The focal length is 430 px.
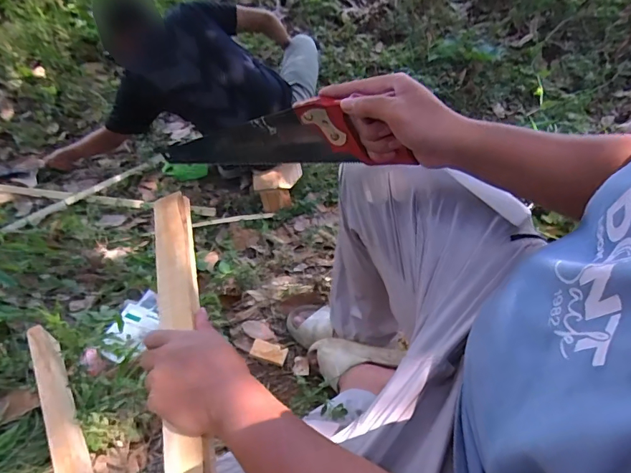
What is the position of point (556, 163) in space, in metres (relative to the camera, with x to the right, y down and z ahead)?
(0.262, -0.079, 0.447)

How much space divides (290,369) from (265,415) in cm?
58.5

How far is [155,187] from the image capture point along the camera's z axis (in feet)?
6.257

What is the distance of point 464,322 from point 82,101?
2.410 metres

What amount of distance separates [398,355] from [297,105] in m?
0.499

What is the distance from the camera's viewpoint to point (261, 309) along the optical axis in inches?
43.04

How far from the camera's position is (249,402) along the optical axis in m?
0.412

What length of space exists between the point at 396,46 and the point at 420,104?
2.430 metres

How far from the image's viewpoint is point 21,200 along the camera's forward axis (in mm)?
1887

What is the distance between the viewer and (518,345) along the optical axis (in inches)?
12.60

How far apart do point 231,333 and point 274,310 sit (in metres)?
0.127

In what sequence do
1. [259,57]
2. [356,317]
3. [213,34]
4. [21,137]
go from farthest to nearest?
[259,57] > [21,137] > [213,34] > [356,317]

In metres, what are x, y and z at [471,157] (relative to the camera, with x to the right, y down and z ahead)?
(0.170, -0.086, 0.453)

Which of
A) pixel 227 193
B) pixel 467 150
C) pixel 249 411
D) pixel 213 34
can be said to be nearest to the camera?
pixel 249 411

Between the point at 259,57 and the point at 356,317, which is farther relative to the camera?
the point at 259,57

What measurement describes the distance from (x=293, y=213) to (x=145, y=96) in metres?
0.657

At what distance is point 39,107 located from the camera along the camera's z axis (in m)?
2.241

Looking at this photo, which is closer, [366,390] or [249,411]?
[249,411]

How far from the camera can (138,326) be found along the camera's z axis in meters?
1.051

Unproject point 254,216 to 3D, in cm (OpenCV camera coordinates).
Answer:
(-23.2, -7.9, 167.5)

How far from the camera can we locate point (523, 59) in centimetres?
241.7

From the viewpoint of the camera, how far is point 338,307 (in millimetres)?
899

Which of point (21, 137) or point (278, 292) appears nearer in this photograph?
point (278, 292)
